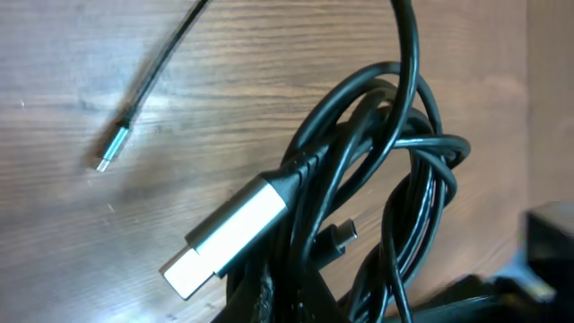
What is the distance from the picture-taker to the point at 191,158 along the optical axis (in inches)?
9.64

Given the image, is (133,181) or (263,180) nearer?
(263,180)

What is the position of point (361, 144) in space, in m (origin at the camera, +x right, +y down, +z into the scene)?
(0.023, -0.006, 0.091)

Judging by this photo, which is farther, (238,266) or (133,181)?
(133,181)

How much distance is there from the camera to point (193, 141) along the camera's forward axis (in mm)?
245

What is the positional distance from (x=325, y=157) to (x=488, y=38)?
0.66 meters

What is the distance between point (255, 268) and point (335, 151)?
39mm

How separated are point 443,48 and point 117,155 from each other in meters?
0.49

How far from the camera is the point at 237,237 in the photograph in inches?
2.95

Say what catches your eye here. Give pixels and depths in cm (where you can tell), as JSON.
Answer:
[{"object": "coils", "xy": [386, 161]}, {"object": "large silver plug", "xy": [224, 238], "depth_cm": 7.4}]

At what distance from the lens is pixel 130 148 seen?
8.60 inches

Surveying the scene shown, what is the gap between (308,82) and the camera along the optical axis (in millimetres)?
314

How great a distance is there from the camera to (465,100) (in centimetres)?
52.3

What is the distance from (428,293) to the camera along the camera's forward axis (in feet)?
1.56

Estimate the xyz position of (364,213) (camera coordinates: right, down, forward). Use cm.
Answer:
(9.8, 6.6, 37.6)

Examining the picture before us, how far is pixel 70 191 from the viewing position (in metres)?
0.20

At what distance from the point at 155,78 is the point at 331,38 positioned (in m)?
0.20

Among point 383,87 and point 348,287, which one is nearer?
point 383,87
